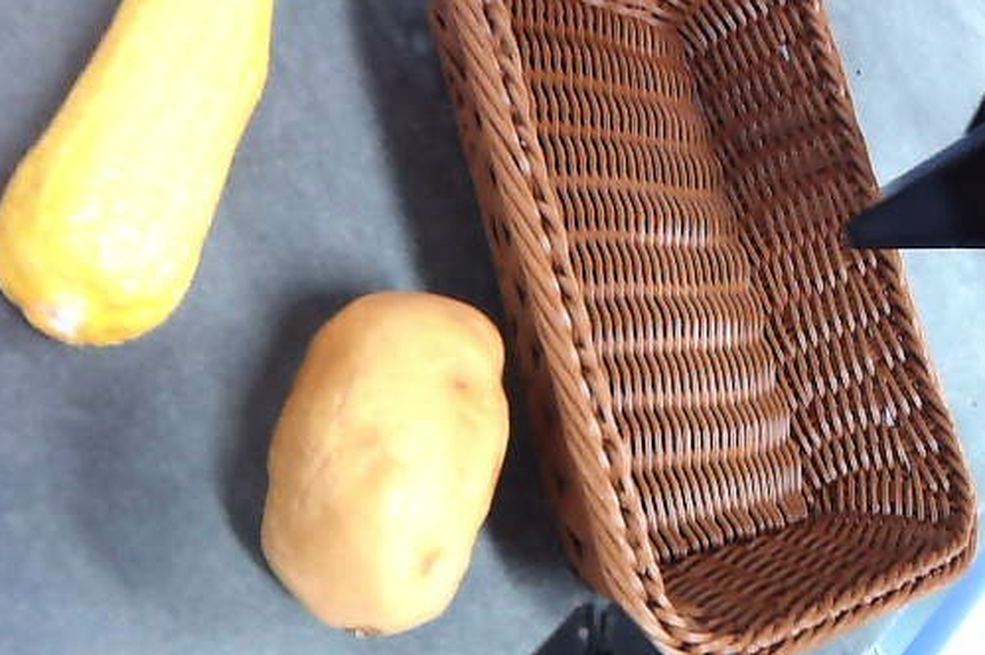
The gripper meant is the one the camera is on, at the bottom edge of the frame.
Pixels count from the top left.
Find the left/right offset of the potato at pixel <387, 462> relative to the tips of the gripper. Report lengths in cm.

About 5.0 cm to the left, I think.

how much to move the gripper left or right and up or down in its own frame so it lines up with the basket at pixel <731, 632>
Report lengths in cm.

Move the gripper 3.9 cm to the right and 6.9 cm down.

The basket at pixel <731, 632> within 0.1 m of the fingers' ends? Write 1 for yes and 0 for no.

0

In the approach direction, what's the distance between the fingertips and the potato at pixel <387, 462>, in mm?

86 mm ahead.

